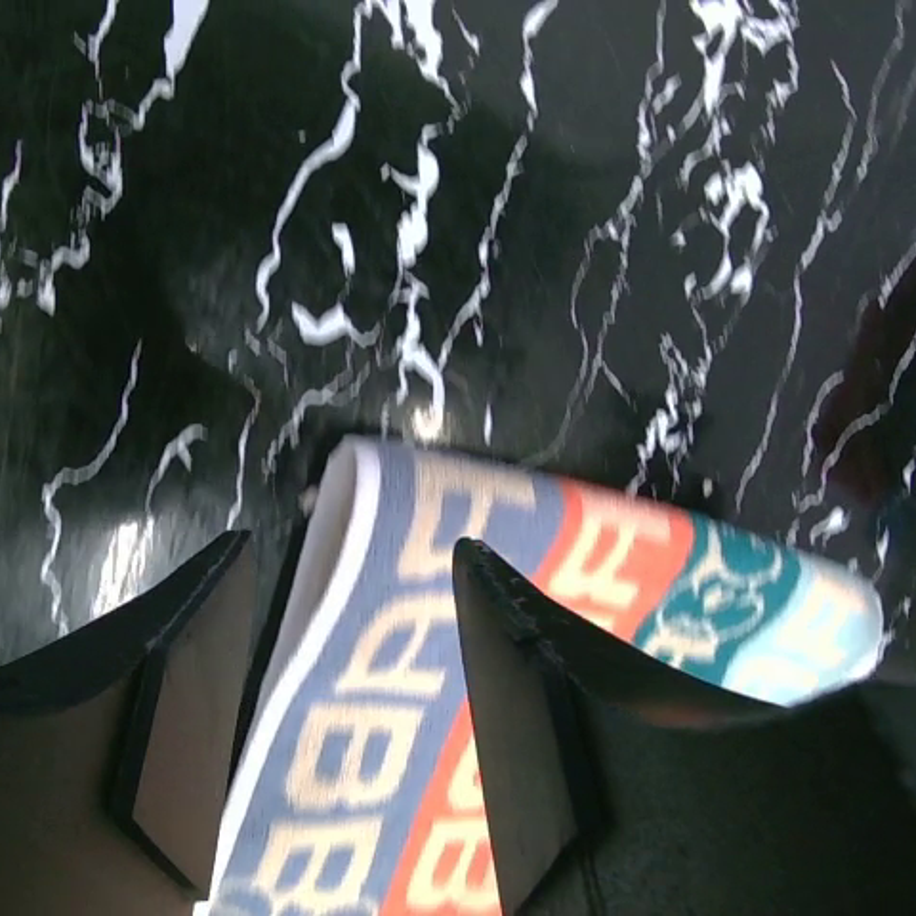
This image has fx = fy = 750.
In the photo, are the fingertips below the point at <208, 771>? No.
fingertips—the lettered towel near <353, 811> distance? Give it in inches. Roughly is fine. Around 5 inches to the lettered towel near <353, 811>.
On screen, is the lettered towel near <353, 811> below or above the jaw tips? The lettered towel near <353, 811> appears below the jaw tips in the camera image.
